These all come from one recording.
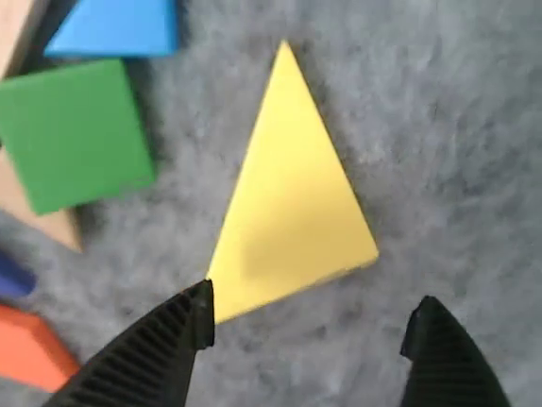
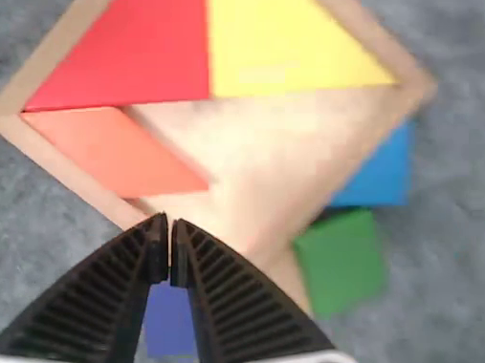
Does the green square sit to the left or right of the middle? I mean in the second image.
right

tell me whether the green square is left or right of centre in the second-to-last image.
left

